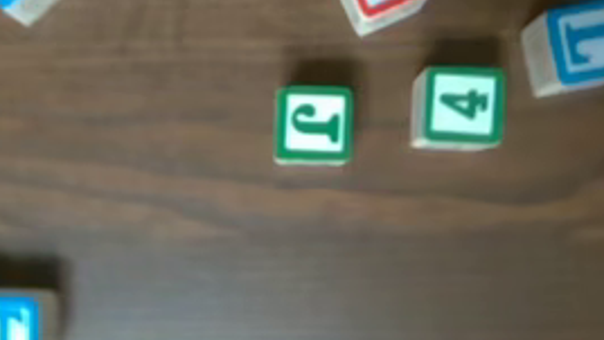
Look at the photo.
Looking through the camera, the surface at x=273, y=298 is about 0.330 m away.
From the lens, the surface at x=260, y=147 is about 0.333 m away.
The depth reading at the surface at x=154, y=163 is 0.332 m.
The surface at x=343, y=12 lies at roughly 0.336 m from the camera.
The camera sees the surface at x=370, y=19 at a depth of 0.307 m.
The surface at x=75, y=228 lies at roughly 0.330 m from the camera.
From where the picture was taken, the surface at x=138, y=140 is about 0.332 m away.
